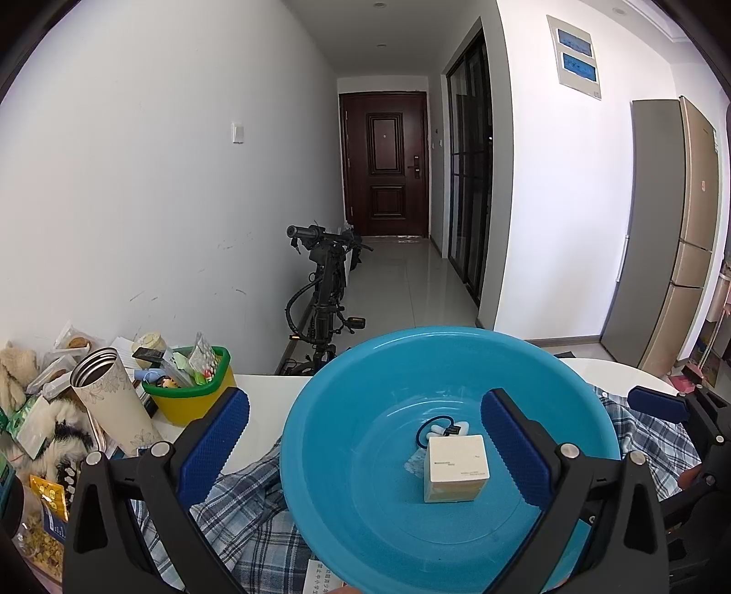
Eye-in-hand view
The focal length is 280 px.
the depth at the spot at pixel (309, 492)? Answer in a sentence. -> In this image, the depth of the spot at pixel (309, 492) is roughly 0.2 m.
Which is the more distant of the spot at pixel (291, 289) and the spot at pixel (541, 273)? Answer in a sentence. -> When the spot at pixel (291, 289) and the spot at pixel (541, 273) are compared by camera distance, the farther is the spot at pixel (291, 289).
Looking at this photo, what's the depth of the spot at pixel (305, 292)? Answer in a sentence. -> The distance from the camera to the spot at pixel (305, 292) comes out to 2.1 m.
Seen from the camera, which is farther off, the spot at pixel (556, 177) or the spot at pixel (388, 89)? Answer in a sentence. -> Between the spot at pixel (556, 177) and the spot at pixel (388, 89), the more distant from the lens is the spot at pixel (388, 89).
